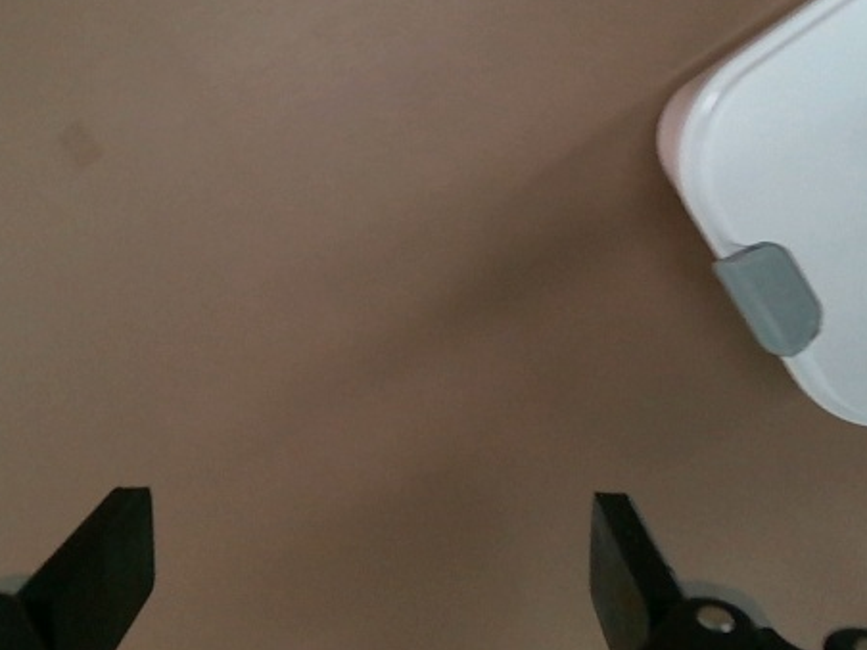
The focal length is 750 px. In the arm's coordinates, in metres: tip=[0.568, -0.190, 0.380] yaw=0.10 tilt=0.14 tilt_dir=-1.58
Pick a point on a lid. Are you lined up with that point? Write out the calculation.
Lid: at (848, 158)
Where the gripper would land: (415, 196)
Error right in the image ≈ 0.229 m
Error up in the image ≈ 0.043 m
Image right, in the arm's axes = (cos(yaw), sin(yaw)) = (cos(0.10), sin(0.10)) = (0.995, 0.100)
Image up, in the arm's axes = (-sin(yaw), cos(yaw)) = (-0.100, 0.995)
Move = error right × image right + error up × image up = 0.229 × (0.995, 0.100) + 0.043 × (-0.100, 0.995) = (0.224, 0.066) m
Target = tip + move = (0.568, -0.190) + (0.224, 0.066) = (0.792, -0.124) m
Length of the move = √(0.224² + 0.066²) = 0.234 m
Lined up (within 0.02 m)? 0.234 ≥ 0.02, so no
